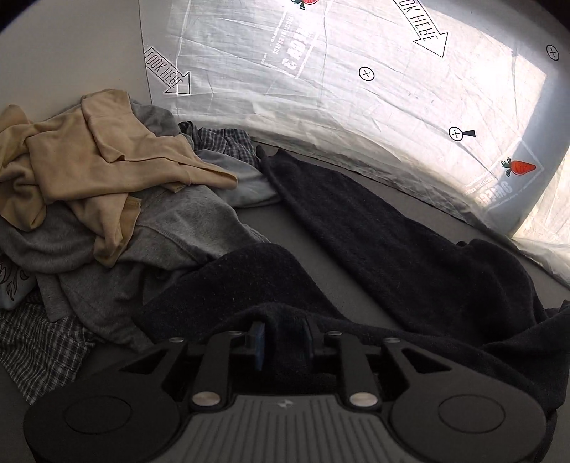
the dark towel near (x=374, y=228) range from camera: 361 mm
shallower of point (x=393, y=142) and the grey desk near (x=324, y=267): The grey desk near (x=324, y=267)
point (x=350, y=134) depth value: 471 mm
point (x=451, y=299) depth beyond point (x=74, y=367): 117 mm
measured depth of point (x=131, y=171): 253 mm
